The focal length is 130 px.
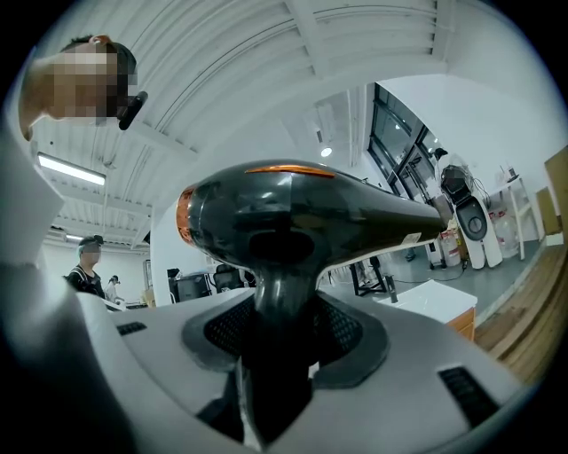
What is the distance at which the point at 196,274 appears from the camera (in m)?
2.017

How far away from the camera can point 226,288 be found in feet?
7.272

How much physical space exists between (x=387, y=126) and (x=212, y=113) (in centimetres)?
491.1

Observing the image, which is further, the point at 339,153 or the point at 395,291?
the point at 339,153

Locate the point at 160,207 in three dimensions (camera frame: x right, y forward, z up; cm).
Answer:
(-253.9, 215.5, 34.1)

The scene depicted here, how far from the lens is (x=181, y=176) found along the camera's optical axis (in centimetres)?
175.2

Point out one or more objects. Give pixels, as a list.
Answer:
- dryer [302, 213]
- counter [437, 302]

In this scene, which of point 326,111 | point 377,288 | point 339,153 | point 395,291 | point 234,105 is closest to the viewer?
point 395,291

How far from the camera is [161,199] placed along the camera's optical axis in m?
2.043

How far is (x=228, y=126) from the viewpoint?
1.327 metres

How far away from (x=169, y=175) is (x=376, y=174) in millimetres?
6646

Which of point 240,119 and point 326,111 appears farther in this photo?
point 326,111

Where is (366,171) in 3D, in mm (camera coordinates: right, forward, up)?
(4017, 5558, 2506)

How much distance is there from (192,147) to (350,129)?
5.248 meters

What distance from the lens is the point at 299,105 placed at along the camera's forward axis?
1.142 m

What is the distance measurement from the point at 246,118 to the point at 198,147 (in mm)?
805

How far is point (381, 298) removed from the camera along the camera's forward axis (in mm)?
1479

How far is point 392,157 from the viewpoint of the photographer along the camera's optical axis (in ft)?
11.887
